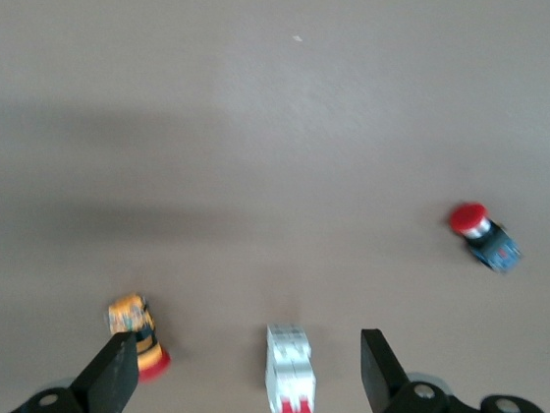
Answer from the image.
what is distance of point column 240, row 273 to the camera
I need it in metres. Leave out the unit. 0.390
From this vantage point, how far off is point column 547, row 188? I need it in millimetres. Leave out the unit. 420
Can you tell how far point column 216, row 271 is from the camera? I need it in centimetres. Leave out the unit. 38.5
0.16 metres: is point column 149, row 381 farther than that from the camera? yep
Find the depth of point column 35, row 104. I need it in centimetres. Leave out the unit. 32.4
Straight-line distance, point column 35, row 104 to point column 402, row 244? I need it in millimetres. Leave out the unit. 377
